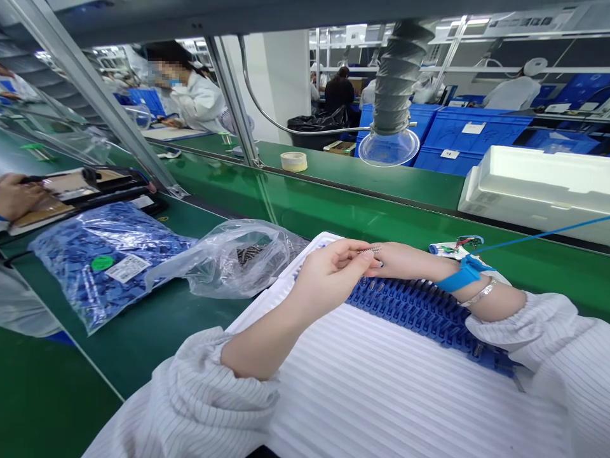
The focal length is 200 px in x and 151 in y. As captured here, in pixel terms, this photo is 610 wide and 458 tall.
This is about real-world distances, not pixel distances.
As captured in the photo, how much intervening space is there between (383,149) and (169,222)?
0.721 metres

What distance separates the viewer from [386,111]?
0.421 meters

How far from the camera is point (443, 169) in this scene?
1547 millimetres

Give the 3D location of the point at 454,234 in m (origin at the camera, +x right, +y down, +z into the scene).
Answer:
(0.525, 0.027, 0.646)

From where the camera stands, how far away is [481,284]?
192 mm

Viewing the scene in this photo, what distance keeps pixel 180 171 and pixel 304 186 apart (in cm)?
70.0

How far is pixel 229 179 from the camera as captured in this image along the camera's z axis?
182.4 cm

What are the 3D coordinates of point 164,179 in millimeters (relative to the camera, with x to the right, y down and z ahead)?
(-415, -195, 632)

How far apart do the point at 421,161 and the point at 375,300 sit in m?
1.802

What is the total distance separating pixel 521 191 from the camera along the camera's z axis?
424 millimetres

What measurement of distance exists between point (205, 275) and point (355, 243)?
27.1cm

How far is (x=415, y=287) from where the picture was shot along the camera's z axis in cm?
29.8

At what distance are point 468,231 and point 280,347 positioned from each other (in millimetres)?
736

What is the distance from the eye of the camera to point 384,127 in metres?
0.476

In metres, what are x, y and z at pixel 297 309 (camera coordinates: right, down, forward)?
(-0.005, 0.095, 0.173)

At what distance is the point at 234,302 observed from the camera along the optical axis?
35.3 centimetres

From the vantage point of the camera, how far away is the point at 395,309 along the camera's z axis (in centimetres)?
28.0
